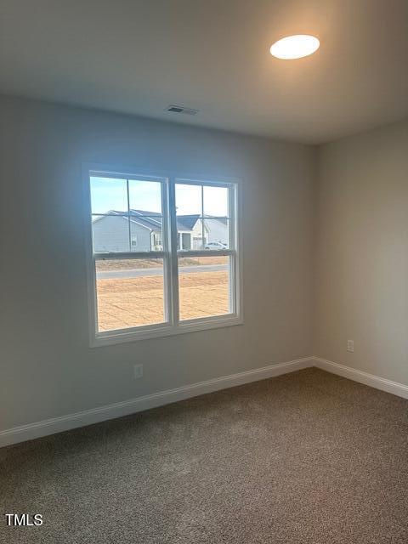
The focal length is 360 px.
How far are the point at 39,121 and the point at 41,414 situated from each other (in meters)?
2.23

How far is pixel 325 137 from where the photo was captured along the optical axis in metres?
3.86

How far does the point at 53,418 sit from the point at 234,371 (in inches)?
69.6

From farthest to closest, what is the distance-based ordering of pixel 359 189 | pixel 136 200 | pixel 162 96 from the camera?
pixel 359 189, pixel 136 200, pixel 162 96

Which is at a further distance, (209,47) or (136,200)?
(136,200)

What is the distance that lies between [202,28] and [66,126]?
1.47 m

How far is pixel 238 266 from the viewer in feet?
12.3

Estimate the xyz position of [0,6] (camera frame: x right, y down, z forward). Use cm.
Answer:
(-91, -118, 162)

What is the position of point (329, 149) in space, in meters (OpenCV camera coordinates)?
(1.41, -1.38, 4.08)

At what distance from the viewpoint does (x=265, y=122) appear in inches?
131

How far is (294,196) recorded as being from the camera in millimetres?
4113

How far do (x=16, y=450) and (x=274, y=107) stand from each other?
3.26 m

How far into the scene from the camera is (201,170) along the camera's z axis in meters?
3.47

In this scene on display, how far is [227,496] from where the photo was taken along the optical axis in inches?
83.5

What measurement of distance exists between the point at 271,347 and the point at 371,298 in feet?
3.84

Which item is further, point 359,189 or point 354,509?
point 359,189

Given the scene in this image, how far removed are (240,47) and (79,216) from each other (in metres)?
1.70

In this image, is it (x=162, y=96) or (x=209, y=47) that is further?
(x=162, y=96)

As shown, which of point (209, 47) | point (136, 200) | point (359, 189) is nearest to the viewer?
point (209, 47)

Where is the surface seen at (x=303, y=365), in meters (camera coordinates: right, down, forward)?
(1.19, 1.12, 4.32)

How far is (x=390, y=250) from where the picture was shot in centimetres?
352

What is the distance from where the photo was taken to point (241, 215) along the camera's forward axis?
12.3ft

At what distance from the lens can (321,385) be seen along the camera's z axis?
3781 millimetres
